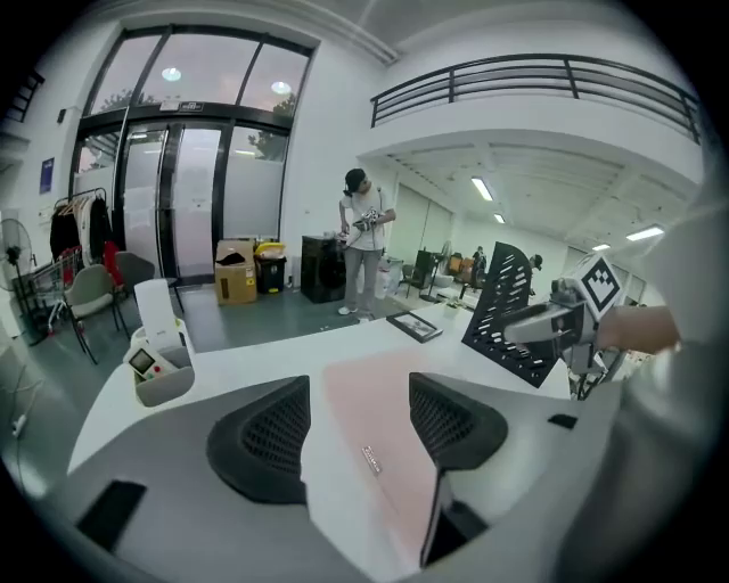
- estimated depth of the spot at pixel (285, 166): 2.2 m.
- camera-to-spot at pixel (300, 296) distance: 2.4 m.
- depth to the spot at pixel (370, 223): 1.5 m.
- the spot at pixel (357, 146) vs the spot at pixel (204, 308) nearer: The spot at pixel (204, 308).
- nearer to lens (the spot at pixel (378, 206) / the spot at pixel (428, 261)): The spot at pixel (378, 206).
- direct distance the spot at pixel (428, 261)–the spot at pixel (204, 308): 4.5 m.
